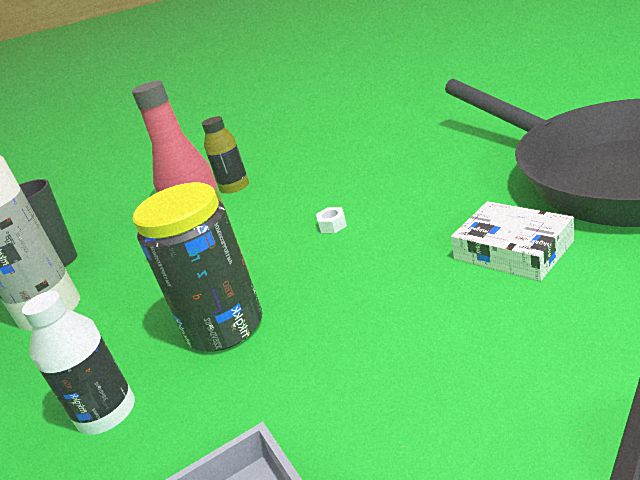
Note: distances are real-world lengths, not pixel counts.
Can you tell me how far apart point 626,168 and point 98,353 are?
583mm

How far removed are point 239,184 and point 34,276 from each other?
0.32m

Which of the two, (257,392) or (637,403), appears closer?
(637,403)

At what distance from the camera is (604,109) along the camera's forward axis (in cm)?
74.0

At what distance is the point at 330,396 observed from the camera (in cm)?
50.1

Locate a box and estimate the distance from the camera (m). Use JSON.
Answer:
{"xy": [514, 239], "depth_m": 0.574}

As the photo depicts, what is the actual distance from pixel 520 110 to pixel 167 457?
22.66 inches

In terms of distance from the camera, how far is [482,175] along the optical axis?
2.474 ft

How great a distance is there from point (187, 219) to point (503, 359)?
285 mm

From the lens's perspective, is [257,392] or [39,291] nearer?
[257,392]

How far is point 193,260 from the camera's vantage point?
0.53 metres

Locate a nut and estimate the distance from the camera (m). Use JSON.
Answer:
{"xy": [331, 220], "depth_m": 0.714}

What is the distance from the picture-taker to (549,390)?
0.45 metres

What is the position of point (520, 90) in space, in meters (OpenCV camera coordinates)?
(0.316, -0.235, 0.956)

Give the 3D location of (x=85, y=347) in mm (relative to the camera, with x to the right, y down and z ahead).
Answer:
(-192, 88, 497)

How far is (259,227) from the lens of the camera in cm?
77.9

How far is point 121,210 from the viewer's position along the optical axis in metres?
0.93

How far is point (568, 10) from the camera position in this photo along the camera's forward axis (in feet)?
4.13

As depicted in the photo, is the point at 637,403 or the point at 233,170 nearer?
the point at 637,403
